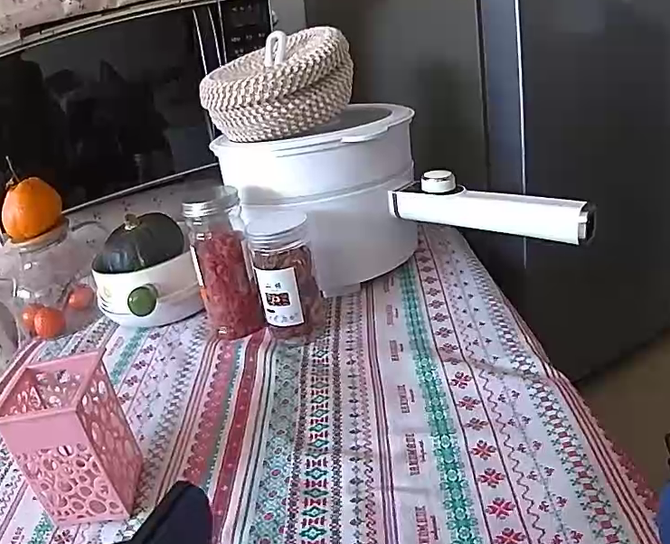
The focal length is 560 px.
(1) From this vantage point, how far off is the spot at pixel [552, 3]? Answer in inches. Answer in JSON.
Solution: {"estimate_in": 23.3}
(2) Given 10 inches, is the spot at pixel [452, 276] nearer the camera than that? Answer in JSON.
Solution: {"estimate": false}
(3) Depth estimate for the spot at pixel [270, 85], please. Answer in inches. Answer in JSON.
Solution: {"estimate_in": 20.8}
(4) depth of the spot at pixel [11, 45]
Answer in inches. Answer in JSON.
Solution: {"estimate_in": 24.5}
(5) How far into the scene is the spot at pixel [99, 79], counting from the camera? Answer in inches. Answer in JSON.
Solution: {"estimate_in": 27.5}
